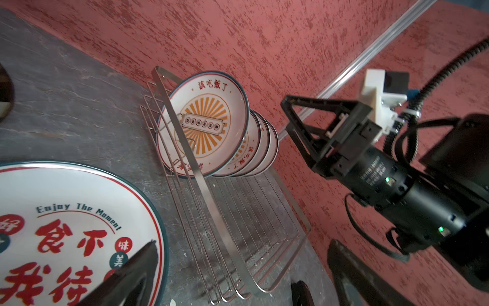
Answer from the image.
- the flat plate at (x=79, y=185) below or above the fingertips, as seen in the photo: above
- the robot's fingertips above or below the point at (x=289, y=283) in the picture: above
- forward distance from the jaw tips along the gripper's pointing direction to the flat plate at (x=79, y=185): 10.4 cm
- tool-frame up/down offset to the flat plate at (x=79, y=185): 3.5 cm down
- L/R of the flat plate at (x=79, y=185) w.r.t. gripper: left
